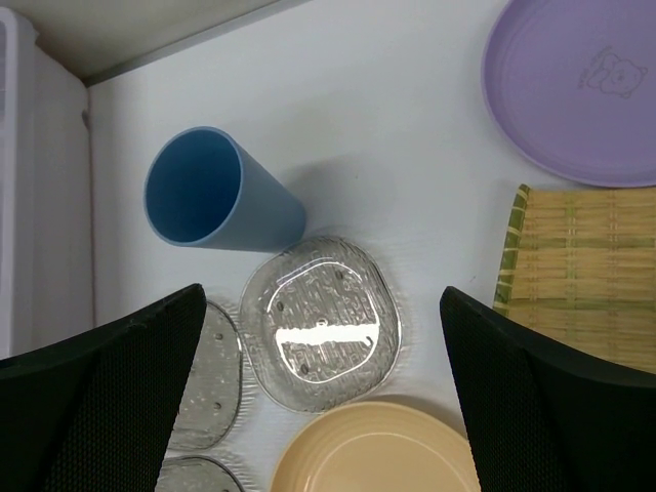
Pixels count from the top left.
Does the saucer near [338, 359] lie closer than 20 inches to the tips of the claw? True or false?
true
